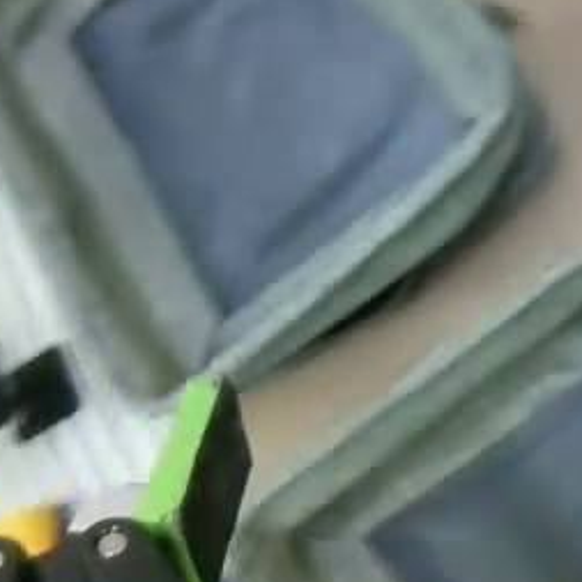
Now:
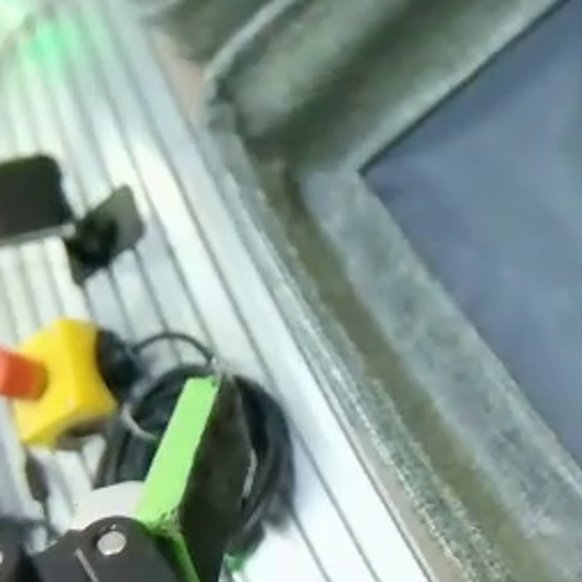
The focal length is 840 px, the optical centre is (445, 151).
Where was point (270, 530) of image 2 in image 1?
out of view
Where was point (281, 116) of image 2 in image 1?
[297, 519]
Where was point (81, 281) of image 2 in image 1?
[25, 440]
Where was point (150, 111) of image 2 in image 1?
hidden
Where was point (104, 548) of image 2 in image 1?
on the gripper
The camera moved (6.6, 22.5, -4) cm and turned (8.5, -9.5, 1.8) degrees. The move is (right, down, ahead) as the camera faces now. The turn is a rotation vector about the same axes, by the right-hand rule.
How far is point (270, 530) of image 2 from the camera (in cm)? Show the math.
Match in image 1: out of view, so can't triangulate
Depth by eye ≈ 48.3 cm
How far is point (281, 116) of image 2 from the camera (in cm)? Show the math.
Match in image 1: (297, 519)
Lens distortion: too large to triangulate
Depth by eye ≈ 35.5 cm
